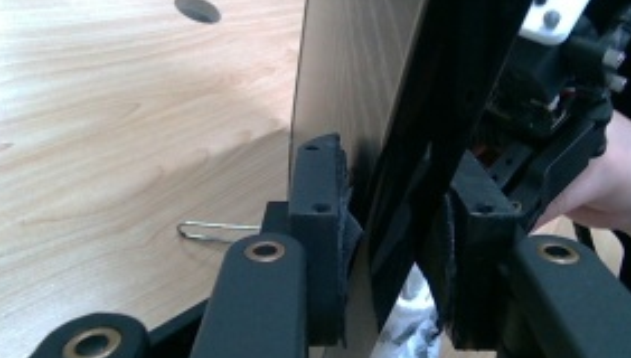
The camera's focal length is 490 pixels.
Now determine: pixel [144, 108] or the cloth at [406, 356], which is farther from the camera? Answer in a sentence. Pixel [144, 108] lies farther out.
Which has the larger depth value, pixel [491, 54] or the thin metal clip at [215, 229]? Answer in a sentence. That would be the thin metal clip at [215, 229].
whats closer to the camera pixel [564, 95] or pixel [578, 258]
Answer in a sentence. Pixel [578, 258] sits closer.
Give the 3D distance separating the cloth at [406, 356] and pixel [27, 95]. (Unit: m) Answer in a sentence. It's about 0.310 meters.
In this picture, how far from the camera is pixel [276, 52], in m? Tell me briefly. Looks like 0.524 meters.
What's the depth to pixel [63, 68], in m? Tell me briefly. Estimated at 0.378 meters.
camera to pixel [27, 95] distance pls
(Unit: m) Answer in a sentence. It's about 0.346 meters away.
